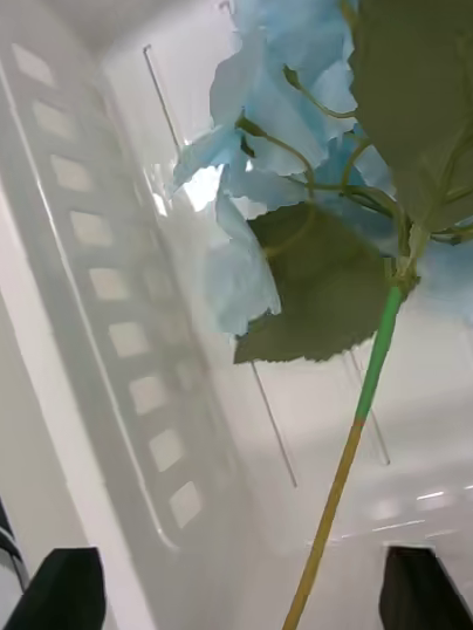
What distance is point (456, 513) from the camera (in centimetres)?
22.7

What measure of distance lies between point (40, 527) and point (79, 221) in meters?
0.219

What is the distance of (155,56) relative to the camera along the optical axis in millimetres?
258

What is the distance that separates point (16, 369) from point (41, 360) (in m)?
0.161

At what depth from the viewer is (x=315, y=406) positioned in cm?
24.3

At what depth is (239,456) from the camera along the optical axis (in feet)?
0.831

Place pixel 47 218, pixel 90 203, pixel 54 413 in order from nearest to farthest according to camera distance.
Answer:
1. pixel 54 413
2. pixel 47 218
3. pixel 90 203

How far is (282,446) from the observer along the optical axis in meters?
0.248

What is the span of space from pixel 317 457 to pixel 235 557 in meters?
0.066

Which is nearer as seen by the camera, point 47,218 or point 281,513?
point 47,218

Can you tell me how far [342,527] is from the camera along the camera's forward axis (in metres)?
0.243

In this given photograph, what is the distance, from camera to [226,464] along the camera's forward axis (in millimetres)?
246

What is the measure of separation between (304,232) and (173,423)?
0.115m

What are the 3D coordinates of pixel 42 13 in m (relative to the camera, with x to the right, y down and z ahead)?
(-0.098, -0.153, 0.239)

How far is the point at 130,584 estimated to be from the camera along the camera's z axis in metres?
0.160

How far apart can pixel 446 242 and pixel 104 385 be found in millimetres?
169

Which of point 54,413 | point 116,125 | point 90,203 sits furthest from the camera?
point 116,125

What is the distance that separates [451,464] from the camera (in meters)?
0.226

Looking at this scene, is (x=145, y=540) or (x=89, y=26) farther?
(x=89, y=26)

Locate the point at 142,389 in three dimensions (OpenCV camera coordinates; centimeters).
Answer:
(-4.3, 3.4, 20.9)

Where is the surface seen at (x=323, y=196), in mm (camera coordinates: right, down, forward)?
(42, -58, 224)

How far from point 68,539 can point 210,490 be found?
0.461 ft
